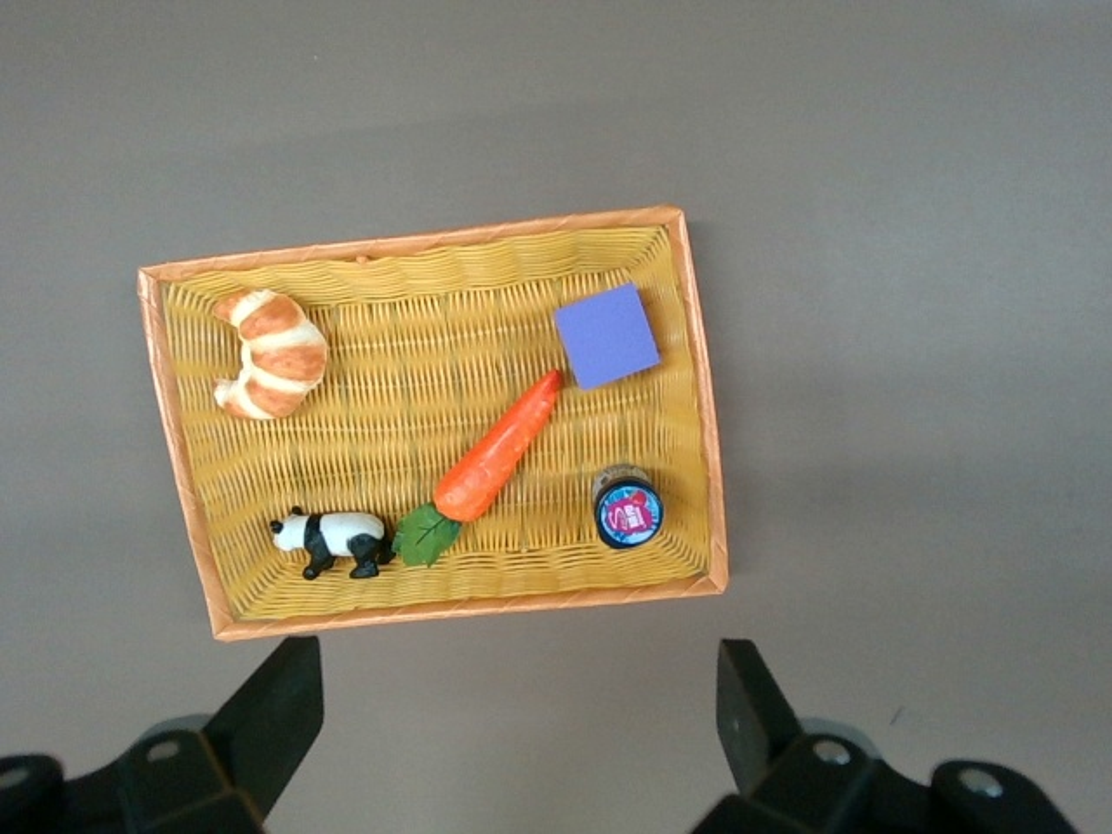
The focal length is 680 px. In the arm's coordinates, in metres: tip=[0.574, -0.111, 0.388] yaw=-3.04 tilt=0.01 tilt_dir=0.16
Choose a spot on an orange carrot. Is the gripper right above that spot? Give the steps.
Orange carrot: pixel (464, 494)
Going straight down, the gripper lands at: (555, 459)
Gap right in the image ≈ -0.069 m
Gap up in the image ≈ -0.020 m
Image right, in the arm's axes = (cos(yaw), sin(yaw)) = (cos(-3.04), sin(-3.04)) = (-0.995, -0.101)
Image up, in the arm's axes = (-sin(yaw), cos(yaw)) = (0.101, -0.995)
Move = gap right × image right + gap up × image up = -0.069 × (-0.995, -0.101) + (-0.020) × (0.101, -0.995) = (0.067, 0.027) m
Target = tip + move = (0.574, -0.111) + (0.067, 0.027) = (0.641, -0.084) m
Distance to move = √(0.067² + 0.027²) = 0.072 m
Lined up (within 0.02 m)? 0.072 ≥ 0.02, so no
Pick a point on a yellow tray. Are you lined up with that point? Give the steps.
Yellow tray: pixel (438, 325)
Going straight down, the gripper lands at: (555, 459)
Gap right in the image ≈ -0.091 m
Gap up in the image ≈ 0.110 m
Image right, in the arm's axes = (cos(yaw), sin(yaw)) = (cos(-3.04), sin(-3.04)) = (-0.995, -0.101)
Image up, in the arm's axes = (-sin(yaw), cos(yaw)) = (0.101, -0.995)
Move = gap right × image right + gap up × image up = -0.091 × (-0.995, -0.101) + 0.110 × (0.101, -0.995) = (0.102, -0.100) m
Target = tip + move = (0.574, -0.111) + (0.102, -0.100) = (0.676, -0.211) m
Distance to move = √(0.102² + (-0.100)²) = 0.143 m
Lined up (within 0.02 m)? 0.143 ≥ 0.02, so no
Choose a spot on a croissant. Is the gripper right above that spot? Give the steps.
Croissant: pixel (284, 351)
Going straight down, the gripper lands at: (555, 459)
Gap right in the image ≈ -0.197 m
Gap up in the image ≈ 0.090 m
Image right, in the arm's axes = (cos(yaw), sin(yaw)) = (cos(-3.04), sin(-3.04)) = (-0.995, -0.101)
Image up, in the arm's axes = (-sin(yaw), cos(yaw)) = (0.101, -0.995)
Move = gap right × image right + gap up × image up = -0.197 × (-0.995, -0.101) + 0.090 × (0.101, -0.995) = (0.205, -0.070) m
Target = tip + move = (0.574, -0.111) + (0.205, -0.070) = (0.779, -0.181) m
Distance to move = √(0.205² + (-0.070)²) = 0.217 m
Lined up (within 0.02 m)? 0.217 ≥ 0.02, so no
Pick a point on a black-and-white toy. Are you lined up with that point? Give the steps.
Black-and-white toy: pixel (325, 534)
Going straight down, the gripper lands at: (555, 459)
Gap right in the image ≈ -0.181 m
Gap up in the image ≈ -0.052 m
Image right, in the arm's axes = (cos(yaw), sin(yaw)) = (cos(-3.04), sin(-3.04)) = (-0.995, -0.101)
Image up, in the arm's axes = (-sin(yaw), cos(yaw)) = (0.101, -0.995)
Move = gap right × image right + gap up × image up = -0.181 × (-0.995, -0.101) + (-0.052) × (0.101, -0.995) = (0.175, 0.070) m
Target = tip + move = (0.574, -0.111) + (0.175, 0.070) = (0.749, -0.041) m
Distance to move = √(0.175² + 0.070²) = 0.188 m
Lined up (within 0.02 m)? 0.188 ≥ 0.02, so no
